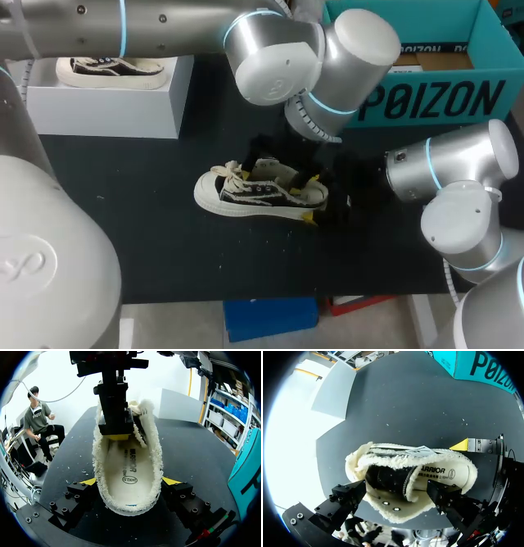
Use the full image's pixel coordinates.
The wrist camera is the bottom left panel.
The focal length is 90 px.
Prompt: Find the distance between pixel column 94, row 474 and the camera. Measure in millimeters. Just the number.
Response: 126

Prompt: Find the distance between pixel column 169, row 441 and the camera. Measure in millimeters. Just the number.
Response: 214

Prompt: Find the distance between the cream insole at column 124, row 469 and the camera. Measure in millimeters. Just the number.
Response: 109

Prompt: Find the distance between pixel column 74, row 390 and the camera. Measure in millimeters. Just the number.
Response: 1023

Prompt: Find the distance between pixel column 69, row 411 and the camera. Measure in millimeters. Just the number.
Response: 1224

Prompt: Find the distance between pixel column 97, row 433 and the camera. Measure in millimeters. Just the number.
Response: 93

